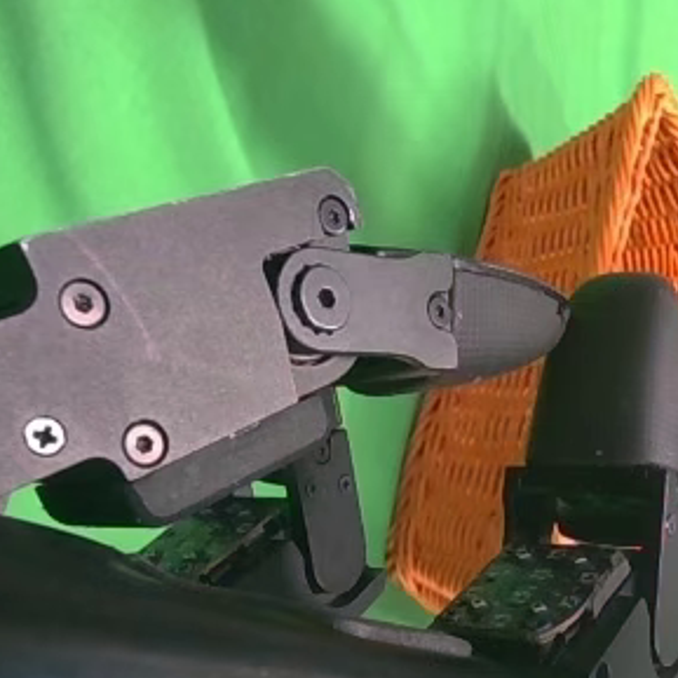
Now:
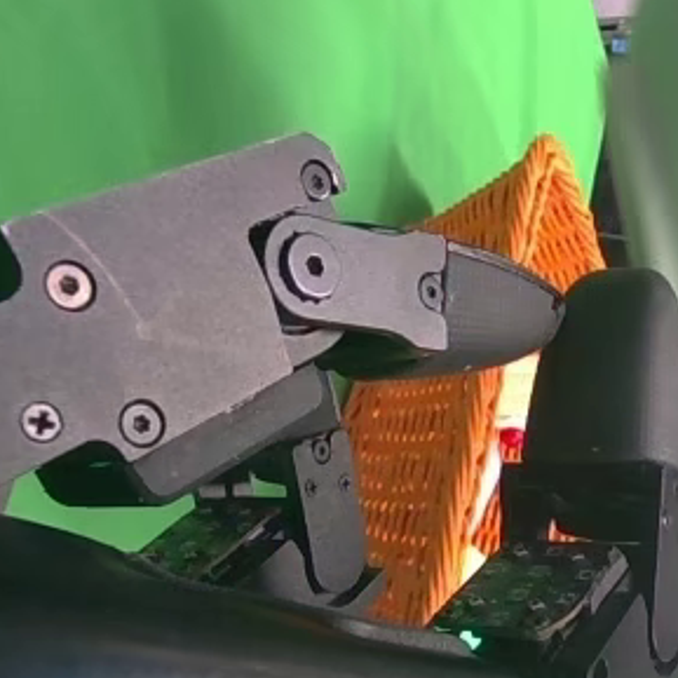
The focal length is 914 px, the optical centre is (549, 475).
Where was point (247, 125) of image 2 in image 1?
[346, 67]
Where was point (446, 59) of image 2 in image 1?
out of view
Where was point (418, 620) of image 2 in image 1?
hidden
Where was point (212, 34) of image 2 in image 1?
out of view
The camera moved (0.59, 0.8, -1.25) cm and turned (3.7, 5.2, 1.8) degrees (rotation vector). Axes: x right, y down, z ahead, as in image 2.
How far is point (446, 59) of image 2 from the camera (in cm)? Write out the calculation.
In image 1: out of view, so can't triangulate
Depth ≈ 50.0 cm
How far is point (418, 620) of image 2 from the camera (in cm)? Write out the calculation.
In image 1: hidden, so can't triangulate
Depth ≈ 34.8 cm
